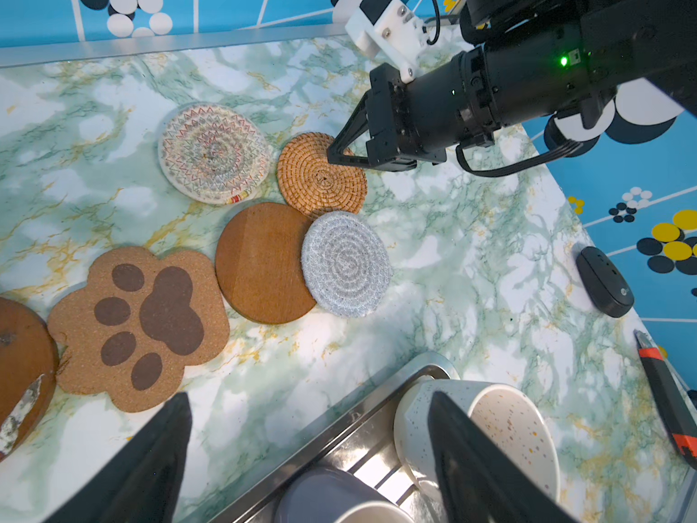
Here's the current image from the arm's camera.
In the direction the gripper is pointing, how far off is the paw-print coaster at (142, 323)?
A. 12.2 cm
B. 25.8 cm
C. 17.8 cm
A. 12.2 cm
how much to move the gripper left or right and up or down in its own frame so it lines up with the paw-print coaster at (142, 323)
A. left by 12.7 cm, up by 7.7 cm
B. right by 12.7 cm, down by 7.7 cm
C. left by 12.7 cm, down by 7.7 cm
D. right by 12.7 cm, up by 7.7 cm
C. left by 12.7 cm, down by 7.7 cm
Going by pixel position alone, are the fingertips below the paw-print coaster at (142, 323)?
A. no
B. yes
B. yes
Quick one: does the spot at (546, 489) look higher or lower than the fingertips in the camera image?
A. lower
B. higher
A. lower
